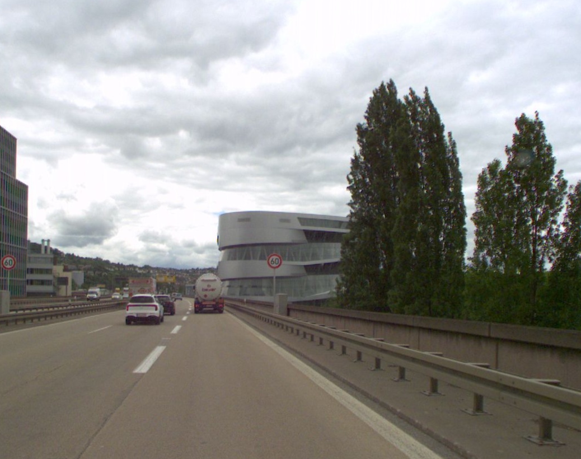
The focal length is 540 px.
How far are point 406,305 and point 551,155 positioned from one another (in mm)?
13331

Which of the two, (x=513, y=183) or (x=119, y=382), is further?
(x=513, y=183)

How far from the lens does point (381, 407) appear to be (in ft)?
24.5

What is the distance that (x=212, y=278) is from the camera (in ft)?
146

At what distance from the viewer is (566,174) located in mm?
28846

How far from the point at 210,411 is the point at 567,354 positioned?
4.41m

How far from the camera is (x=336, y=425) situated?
641cm

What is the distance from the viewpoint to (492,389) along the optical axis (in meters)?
5.96

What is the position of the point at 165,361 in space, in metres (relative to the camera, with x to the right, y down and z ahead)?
(-3.03, 3.11, 12.42)

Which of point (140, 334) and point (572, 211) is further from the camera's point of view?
point (572, 211)

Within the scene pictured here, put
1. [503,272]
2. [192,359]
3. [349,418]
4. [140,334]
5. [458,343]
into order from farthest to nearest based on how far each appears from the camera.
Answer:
[503,272] → [140,334] → [192,359] → [458,343] → [349,418]

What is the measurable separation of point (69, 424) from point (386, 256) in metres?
42.3

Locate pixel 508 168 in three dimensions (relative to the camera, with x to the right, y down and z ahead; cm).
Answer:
(1031, -277, 2944)

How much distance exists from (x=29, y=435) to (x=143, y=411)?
166 cm

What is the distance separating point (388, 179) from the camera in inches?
1881

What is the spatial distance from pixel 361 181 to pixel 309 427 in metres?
43.9

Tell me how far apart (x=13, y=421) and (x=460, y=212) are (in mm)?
35342

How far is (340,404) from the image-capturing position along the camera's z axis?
7.66m

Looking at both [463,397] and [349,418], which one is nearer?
[349,418]

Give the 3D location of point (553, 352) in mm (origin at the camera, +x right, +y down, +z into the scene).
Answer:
(3186, 1553, 7293)

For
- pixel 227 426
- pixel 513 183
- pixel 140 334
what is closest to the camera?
pixel 227 426

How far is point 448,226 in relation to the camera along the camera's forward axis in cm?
3766

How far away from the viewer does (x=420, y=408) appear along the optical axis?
23.4 feet
